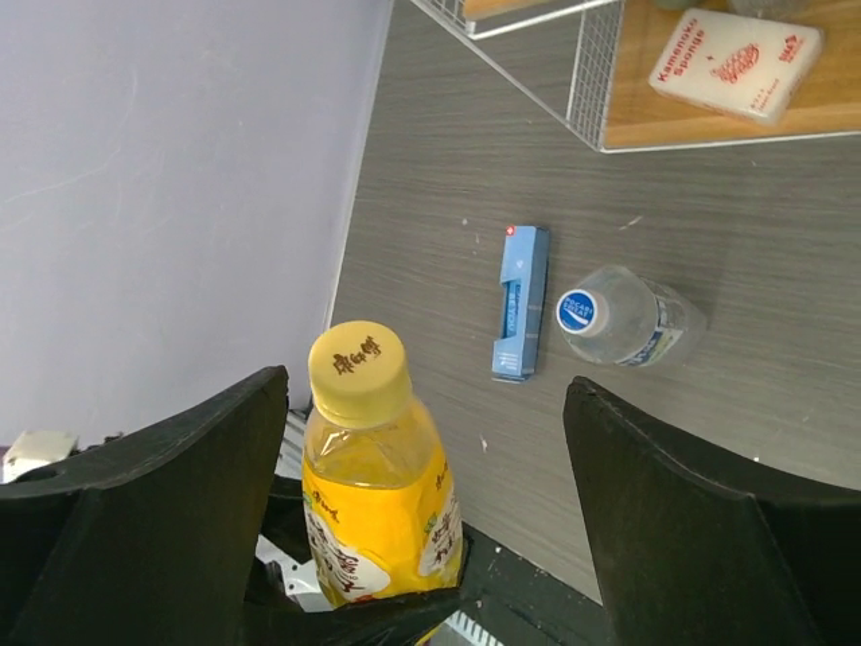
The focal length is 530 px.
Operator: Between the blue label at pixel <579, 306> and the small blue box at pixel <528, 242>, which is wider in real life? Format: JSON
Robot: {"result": "small blue box"}
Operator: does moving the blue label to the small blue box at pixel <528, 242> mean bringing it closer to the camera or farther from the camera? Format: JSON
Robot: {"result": "farther"}
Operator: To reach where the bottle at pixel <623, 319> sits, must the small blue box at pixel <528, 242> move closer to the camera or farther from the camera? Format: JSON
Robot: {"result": "closer"}
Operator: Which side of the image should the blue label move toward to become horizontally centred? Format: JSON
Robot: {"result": "left"}
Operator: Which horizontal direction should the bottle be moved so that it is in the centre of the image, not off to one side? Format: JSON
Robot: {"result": "left"}
